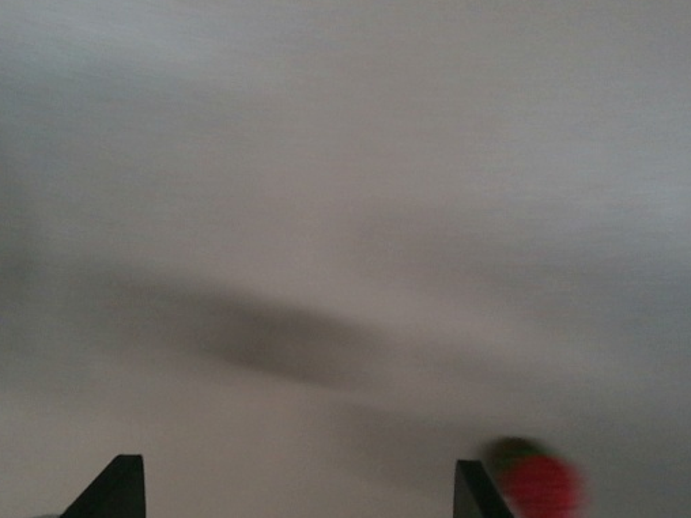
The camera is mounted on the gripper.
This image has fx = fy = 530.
Give me the range from the camera to the strawberry at pixel 544,487.
a: 11.8 cm
b: 20.8 cm
b: 20.8 cm
the camera and the surface at 571,495 less than 50 cm apart?
a: Yes
b: No
a: Yes
i need the depth for the surface at 483,331
a: 21.8 cm
b: 30.9 cm
a: 21.8 cm
Distance, the surface at 367,261 to the strawberry at pixel 544,487?
a: 11.6 cm
b: 3.5 cm
c: 5.2 cm
d: 7.8 cm
a: 11.6 cm
Please give distance of the surface at 72,120 from the surface at 483,331.
a: 18.5 cm
b: 37.8 cm
a: 18.5 cm
